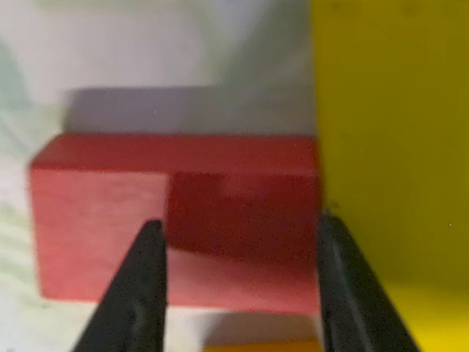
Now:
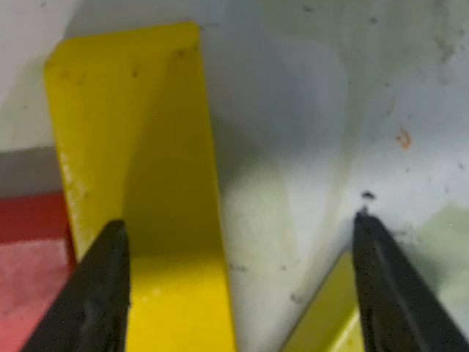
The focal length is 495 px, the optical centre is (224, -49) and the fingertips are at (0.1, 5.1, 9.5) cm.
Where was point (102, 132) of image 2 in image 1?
[364, 75]
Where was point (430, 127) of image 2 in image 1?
out of view
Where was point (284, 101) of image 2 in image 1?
out of view
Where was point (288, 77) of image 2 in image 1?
out of view
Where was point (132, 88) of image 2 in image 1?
[401, 31]
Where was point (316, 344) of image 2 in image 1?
out of view
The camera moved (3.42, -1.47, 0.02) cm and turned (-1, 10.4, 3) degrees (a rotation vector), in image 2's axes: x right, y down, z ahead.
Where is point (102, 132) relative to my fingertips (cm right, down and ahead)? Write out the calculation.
Match in image 1: (364, 75)
Lens distortion: small
With the camera's turn undone = (364, 75) rotated by (1, -10.4, -3) degrees = (276, 57)
Disparity in x = 276 - 102 = 174 px
Pixels from centre = 276 - 224 = 52 px
Depth = (focal length * move right - pixels from centre * move ahead) / disparity = (495 * 3.42 - 52 * 0.02) / 174 = (1692.9 - 1.04) / 174 = 1691.86 / 174 = 9.7 cm
Right of the camera ~ -2.4 cm
Down from the camera ~ 3.3 cm
Offset = (right, down, depth) - fingertips = (-2.4, 3.3, 9.7) - (0.1, 5.1, 9.5) = (-2.5, -1.8, 0.2) cm
Between the fingers? maybe
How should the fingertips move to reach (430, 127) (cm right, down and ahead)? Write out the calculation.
Match in image 1: out of view, so can't triangulate
Depth ~ 11.6 cm
Right of the camera ~ 4.8 cm
Down from the camera ~ 3.8 cm
Offset = (right, down, depth) - fingertips = (4.8, 3.8, 11.6) - (0.1, 5.1, 9.5) = (4.7, -1.3, 2.1) cm
Between the fingers? no
